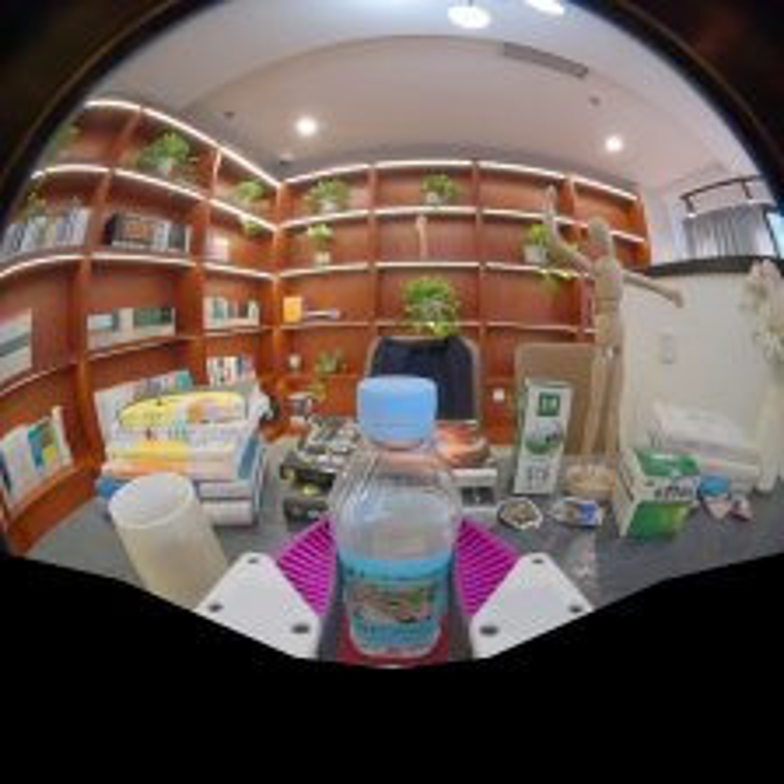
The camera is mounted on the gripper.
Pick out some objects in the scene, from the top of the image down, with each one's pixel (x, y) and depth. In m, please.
- green potted plant: [435, 187]; 1.908 m
- green potted plant: [246, 194]; 1.666 m
- green potted plant: [327, 197]; 2.003 m
- green potted plant: [320, 236]; 2.129 m
- green potted plant: [537, 250]; 1.867 m
- wooden bookshelf: [285, 274]; 2.237 m
- wooden mannequin: [610, 278]; 0.248 m
- green potted plant: [432, 306]; 2.095 m
- chair: [554, 362]; 0.882 m
- green potted plant: [334, 362]; 2.439 m
- dark jacket: [446, 362]; 0.914 m
- green and white box: [544, 407]; 0.300 m
- book: [463, 446]; 0.365 m
- white cup: [162, 526]; 0.135 m

